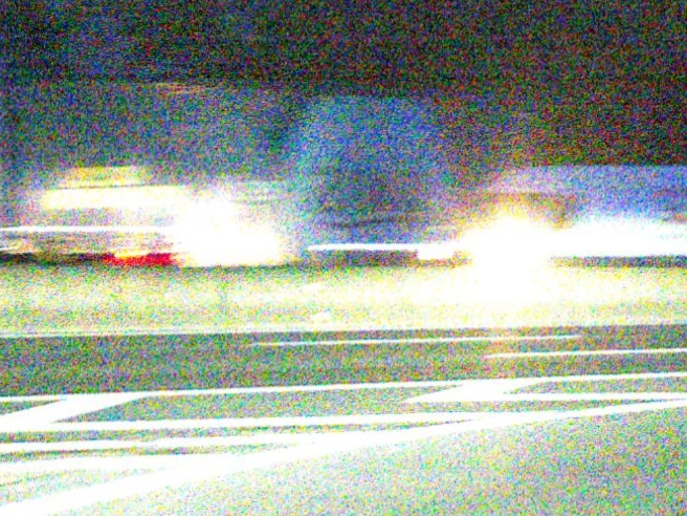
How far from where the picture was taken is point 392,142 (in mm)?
66726

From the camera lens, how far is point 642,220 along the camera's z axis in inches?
2570

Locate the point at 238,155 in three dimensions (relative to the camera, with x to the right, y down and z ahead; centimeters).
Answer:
(-187, -179, 6388)

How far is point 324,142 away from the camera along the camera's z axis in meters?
65.5

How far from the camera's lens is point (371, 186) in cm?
6630

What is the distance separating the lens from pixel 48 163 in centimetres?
6067

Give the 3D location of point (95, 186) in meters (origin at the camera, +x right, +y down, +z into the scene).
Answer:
(-4.22, -1.22, 61.43)

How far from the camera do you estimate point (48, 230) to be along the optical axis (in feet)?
169

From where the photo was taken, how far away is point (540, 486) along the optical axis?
19.7 m

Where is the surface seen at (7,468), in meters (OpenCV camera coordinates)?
(-1.85, 1.15, 19.82)

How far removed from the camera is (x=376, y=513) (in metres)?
17.9

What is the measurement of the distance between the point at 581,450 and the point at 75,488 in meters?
5.46

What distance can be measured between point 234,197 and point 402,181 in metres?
4.31

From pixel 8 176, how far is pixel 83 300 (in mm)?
15569

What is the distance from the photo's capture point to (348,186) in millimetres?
65896
